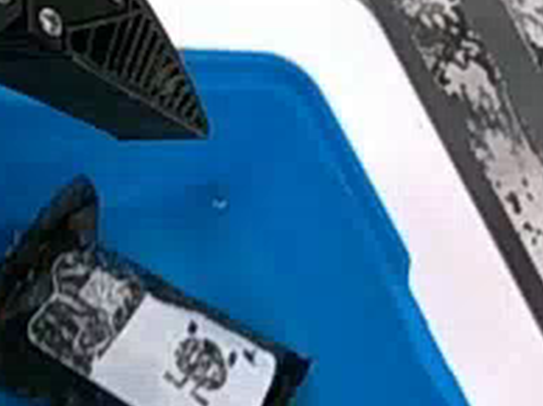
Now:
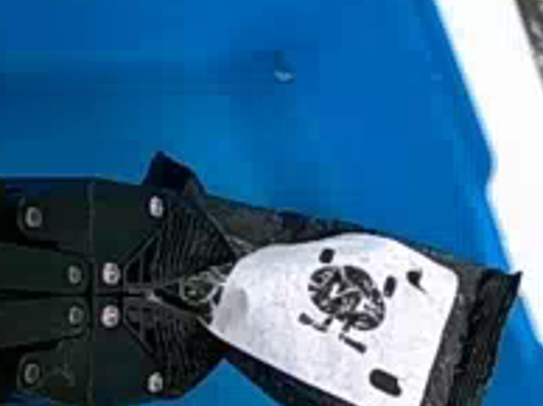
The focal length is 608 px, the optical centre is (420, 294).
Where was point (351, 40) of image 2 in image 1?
[274, 166]
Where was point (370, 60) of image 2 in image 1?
[292, 180]
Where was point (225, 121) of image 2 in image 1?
[167, 247]
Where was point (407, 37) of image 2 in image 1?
[321, 159]
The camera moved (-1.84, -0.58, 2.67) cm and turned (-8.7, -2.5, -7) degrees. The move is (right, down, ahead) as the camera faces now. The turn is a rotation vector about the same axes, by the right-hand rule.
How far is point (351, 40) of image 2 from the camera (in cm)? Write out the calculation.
Same point in image 1: (274, 166)
Lens distortion: small
Without the rotation = (274, 166) rotated by (8.7, 2.5, 7) degrees = (319, 51)
Shift in x = 319 - 351 = -32 px
Pixels from centre = 319 - 420 = -101 px
Depth = (focal length * move right - pixels from centre * move ahead) / shift = (608 * (-1.84) - (-101) * 2.67) / (-32) = (-1118.72 - (-269.67)) / (-32) = -849.05 / (-32) = 26.5 cm
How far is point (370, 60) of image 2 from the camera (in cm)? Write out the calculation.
Same point in image 1: (292, 180)
Lens distortion: small
Without the rotation = (292, 180) rotated by (8.7, 2.5, 7) degrees = (336, 68)
Shift in x = 336 - 370 = -34 px
Pixels from centre = 336 - 420 = -84 px
Depth = (focal length * move right - pixels from centre * move ahead) / shift = (608 * (-1.84) - (-84) * 2.67) / (-34) = (-1118.72 - (-224.28)) / (-34) = -894.44 / (-34) = 26.3 cm
